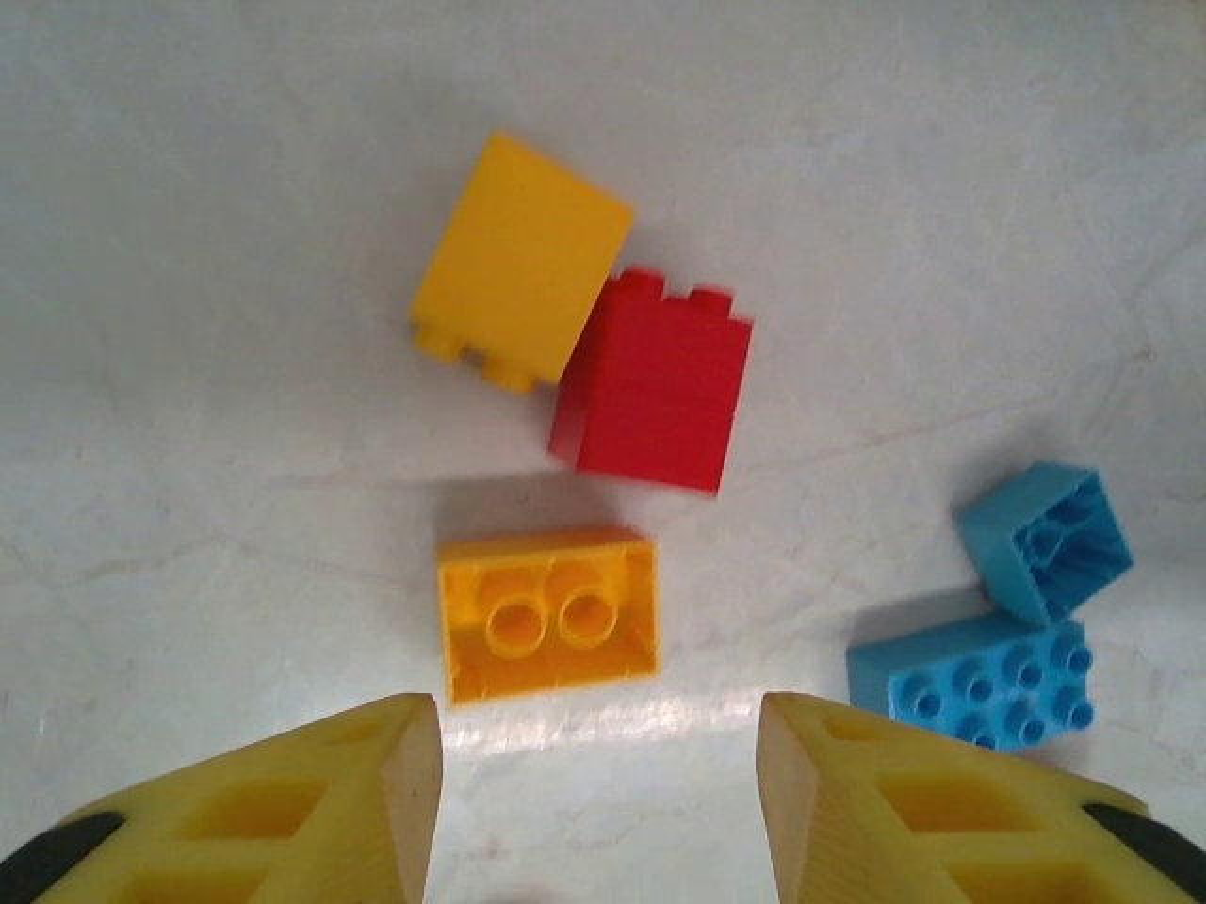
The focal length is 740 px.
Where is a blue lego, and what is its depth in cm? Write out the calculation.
Location: (1044, 541)
Edges: (981, 574), (1112, 513)
Size in the image = sqrt((1112 - 981)^2 + (574 - 513)^2) = 145 px
Physical size: about 3.7 cm
Depth = focal length * physical size / size in the image = 740 * 3.7 / 145 = 18.9 cm
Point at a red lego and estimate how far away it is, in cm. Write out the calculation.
Location: (651, 385)
Edges: (630, 477), (669, 298)
Size in the image = sqrt((669 - 630)^2 + (477 - 298)^2) = 183 px
Physical size: about 3.7 cm
Depth = focal length * physical size / size in the image = 740 * 3.7 / 183 = 15.0 cm
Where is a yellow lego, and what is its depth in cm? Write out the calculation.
Location: (524, 255)
Edges: (480, 353), (565, 170)
Size in the image = sqrt((565 - 480)^2 + (353 - 170)^2) = 202 px
Physical size: about 3.9 cm
Depth = focal length * physical size / size in the image = 740 * 3.9 / 202 = 14.3 cm
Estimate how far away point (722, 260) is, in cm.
18.5
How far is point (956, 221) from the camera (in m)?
0.200
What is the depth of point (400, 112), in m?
0.162
